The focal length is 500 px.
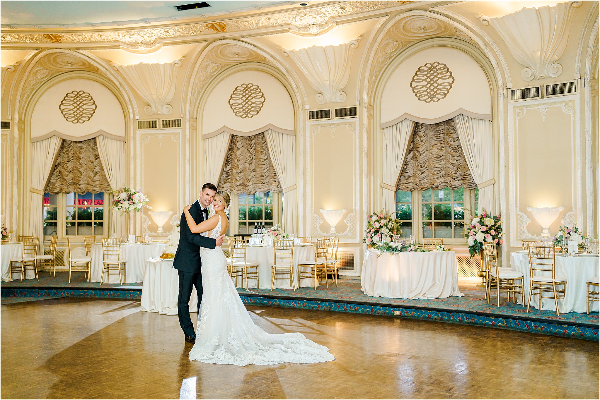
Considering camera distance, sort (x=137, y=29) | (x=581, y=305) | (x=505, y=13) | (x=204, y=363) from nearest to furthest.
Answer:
(x=204, y=363)
(x=581, y=305)
(x=505, y=13)
(x=137, y=29)

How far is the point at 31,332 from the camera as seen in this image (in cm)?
592

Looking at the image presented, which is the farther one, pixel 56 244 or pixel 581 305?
pixel 56 244

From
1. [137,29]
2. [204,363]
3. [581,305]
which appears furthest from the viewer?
[137,29]

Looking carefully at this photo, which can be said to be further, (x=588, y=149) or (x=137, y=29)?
(x=137, y=29)

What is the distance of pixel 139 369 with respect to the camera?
4367mm

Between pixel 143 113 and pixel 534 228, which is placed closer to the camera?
pixel 534 228

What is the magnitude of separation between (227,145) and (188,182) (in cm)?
126

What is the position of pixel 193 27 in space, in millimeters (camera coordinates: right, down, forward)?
(-2164, -3506, 10125)

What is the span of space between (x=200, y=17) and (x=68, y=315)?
600 cm

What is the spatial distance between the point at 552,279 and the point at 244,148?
728cm

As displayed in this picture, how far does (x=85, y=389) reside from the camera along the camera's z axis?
3.81m

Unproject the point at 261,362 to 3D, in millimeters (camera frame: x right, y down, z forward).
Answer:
(-345, 1468, 4500)

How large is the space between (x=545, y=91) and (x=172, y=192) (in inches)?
317

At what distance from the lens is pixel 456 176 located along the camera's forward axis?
33.2ft

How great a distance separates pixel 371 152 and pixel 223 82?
13.0 ft

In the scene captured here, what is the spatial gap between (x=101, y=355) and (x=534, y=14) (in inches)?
323

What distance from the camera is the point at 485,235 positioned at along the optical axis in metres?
8.80

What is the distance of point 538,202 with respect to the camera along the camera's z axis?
902 centimetres

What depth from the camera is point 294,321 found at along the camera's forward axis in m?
6.68

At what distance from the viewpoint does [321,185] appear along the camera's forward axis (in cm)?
1073

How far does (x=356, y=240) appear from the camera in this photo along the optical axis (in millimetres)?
10352

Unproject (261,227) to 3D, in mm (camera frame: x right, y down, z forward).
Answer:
(-898, 630, 11531)
